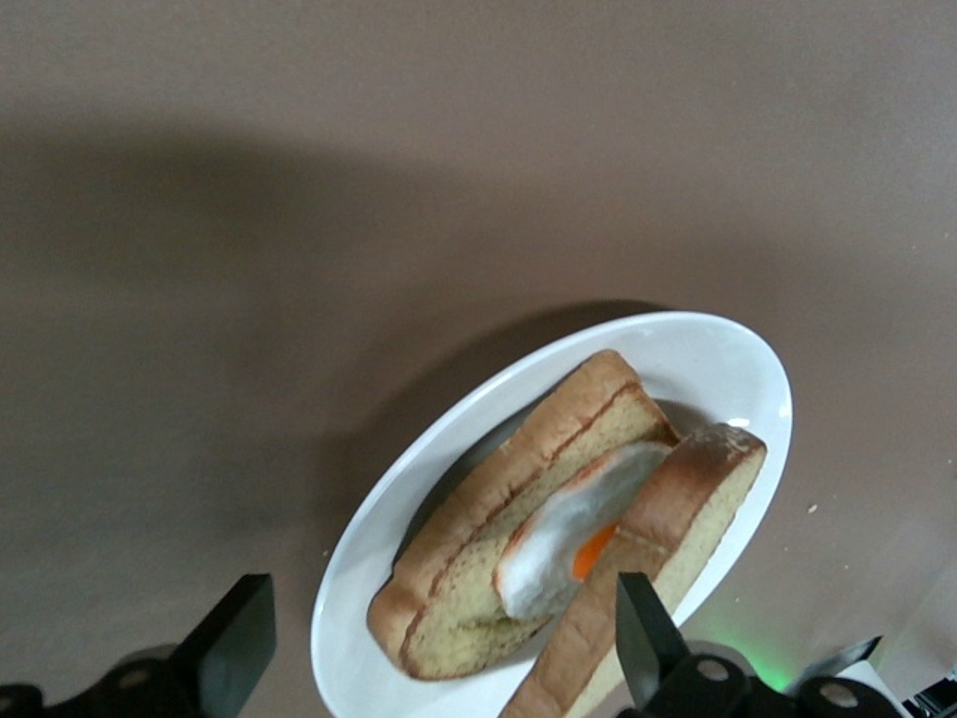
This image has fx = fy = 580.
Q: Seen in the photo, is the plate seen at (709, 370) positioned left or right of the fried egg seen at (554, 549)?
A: right
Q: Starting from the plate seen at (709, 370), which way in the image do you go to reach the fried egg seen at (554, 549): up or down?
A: down
